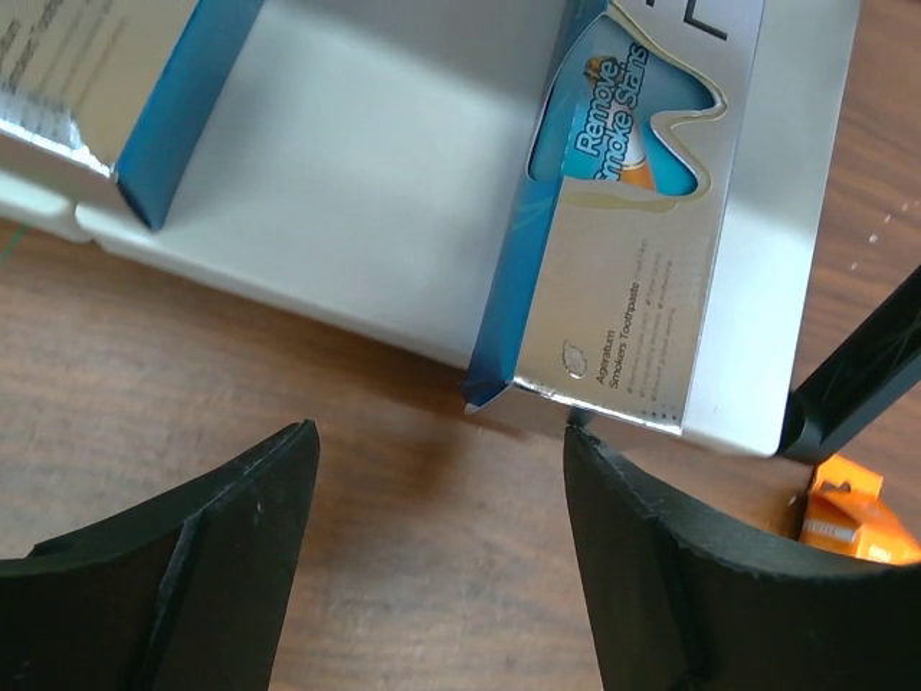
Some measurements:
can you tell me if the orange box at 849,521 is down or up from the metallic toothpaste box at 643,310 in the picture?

down

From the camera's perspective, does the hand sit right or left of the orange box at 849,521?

left

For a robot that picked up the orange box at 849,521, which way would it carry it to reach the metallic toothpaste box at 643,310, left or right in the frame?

left

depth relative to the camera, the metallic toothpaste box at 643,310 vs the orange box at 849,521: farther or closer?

closer

